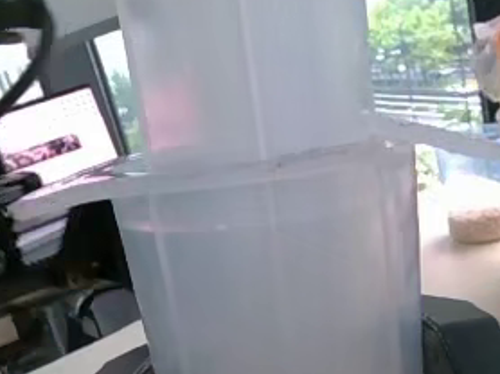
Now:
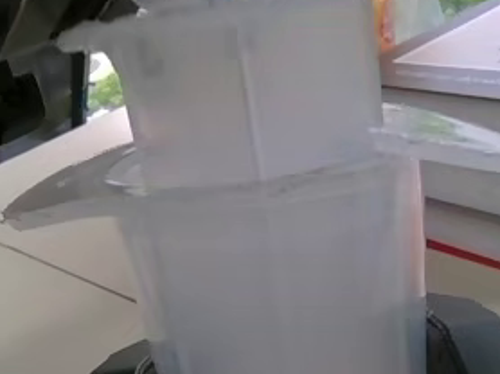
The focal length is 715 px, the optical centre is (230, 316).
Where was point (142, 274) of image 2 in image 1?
moved
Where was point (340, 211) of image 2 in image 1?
moved
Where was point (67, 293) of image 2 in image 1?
out of view
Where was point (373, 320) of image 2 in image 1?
moved
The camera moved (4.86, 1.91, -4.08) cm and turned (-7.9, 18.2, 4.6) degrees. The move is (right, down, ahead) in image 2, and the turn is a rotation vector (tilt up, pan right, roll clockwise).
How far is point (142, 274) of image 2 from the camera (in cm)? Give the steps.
Match in image 1: it moved, so can't triangulate
Estimated depth ≈ 8.0 cm
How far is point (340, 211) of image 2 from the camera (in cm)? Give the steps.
Match in image 1: it moved, so can't triangulate
Estimated depth ≈ 7.1 cm
